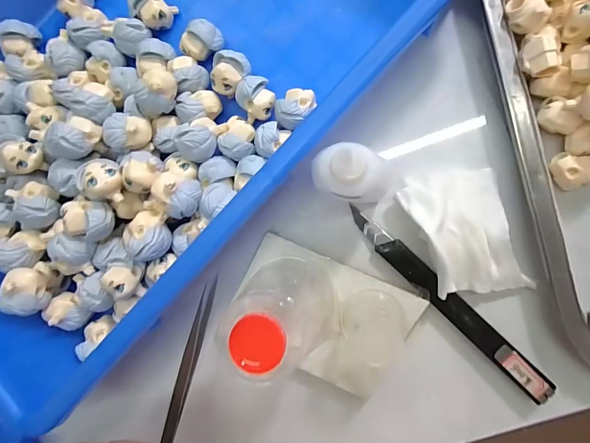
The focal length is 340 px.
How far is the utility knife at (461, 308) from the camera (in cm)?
20.1
